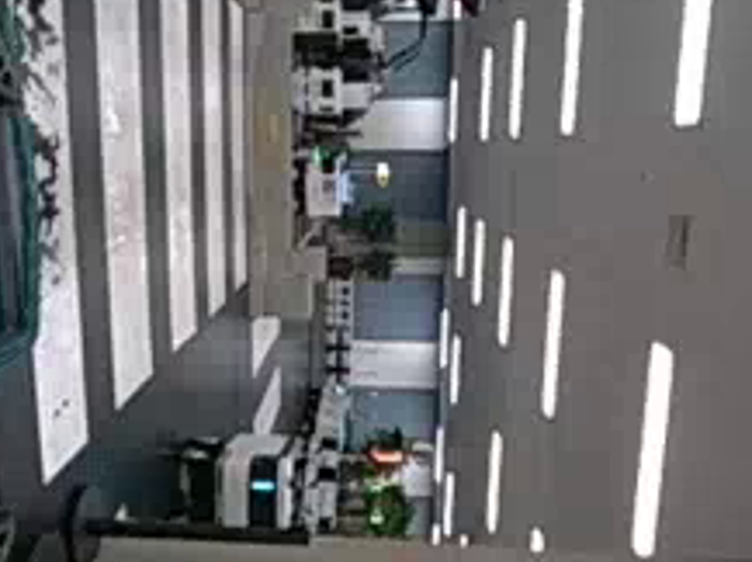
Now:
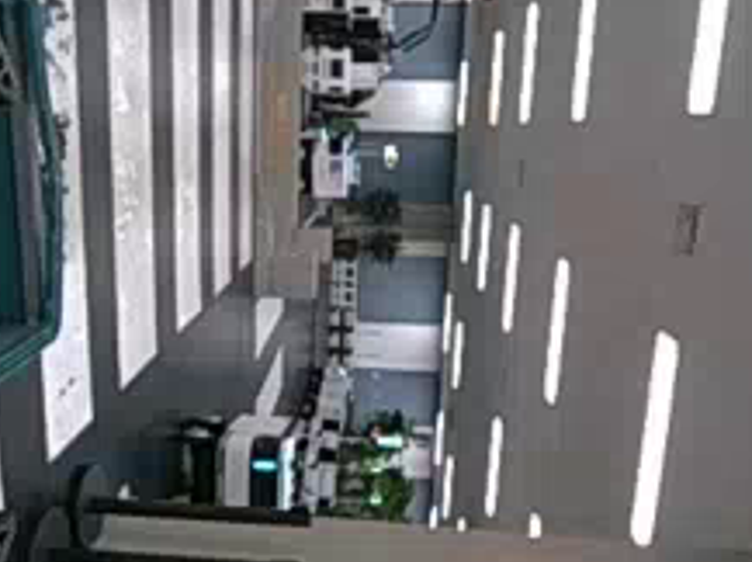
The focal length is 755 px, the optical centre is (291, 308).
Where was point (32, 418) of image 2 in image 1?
[27, 441]
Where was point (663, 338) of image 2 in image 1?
[658, 349]
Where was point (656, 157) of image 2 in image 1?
[646, 169]
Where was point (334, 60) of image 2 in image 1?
[324, 80]
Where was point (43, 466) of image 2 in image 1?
[39, 489]
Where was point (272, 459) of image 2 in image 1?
[270, 479]
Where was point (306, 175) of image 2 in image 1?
[300, 195]
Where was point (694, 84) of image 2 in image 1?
[680, 96]
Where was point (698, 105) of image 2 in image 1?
[684, 116]
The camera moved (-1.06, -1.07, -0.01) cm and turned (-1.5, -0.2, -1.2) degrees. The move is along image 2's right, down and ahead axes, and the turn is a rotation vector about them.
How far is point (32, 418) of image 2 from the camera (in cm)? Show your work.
In image 1: (27, 441)
Lens distortion: small
Corrected for the turn = (27, 441) rotated by (1.5, 0.2, 1.2) degrees = (29, 415)
Disparity in x = 29 - 32 = -3 px, too small to triangulate
Estimated depth ≈ 243.3 cm
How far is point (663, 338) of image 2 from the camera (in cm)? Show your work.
In image 1: (658, 349)
Lens distortion: small
Corrected for the turn = (658, 349) rotated by (1.5, 0.2, 1.2) degrees = (660, 337)
Disparity in x = 660 - 663 = -3 px, too small to triangulate
Estimated depth ≈ 402.9 cm
